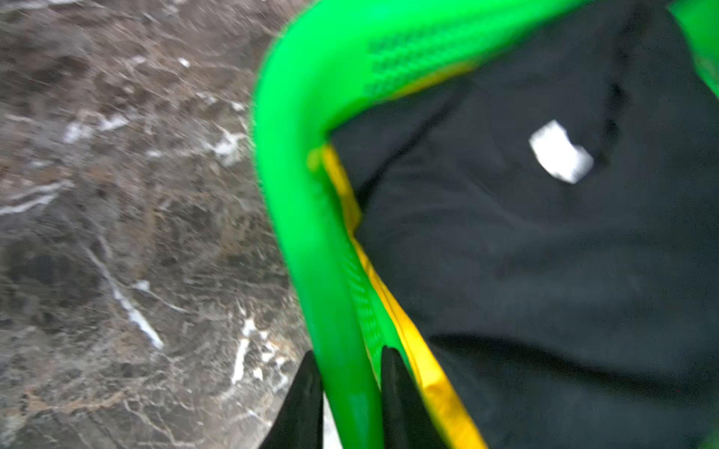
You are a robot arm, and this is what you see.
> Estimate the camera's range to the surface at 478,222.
15.6cm
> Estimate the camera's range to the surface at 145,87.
21.0cm
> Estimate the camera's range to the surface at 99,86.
20.7cm
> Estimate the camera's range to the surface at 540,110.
16.7cm
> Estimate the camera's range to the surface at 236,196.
19.8cm
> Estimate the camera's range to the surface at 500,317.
15.4cm
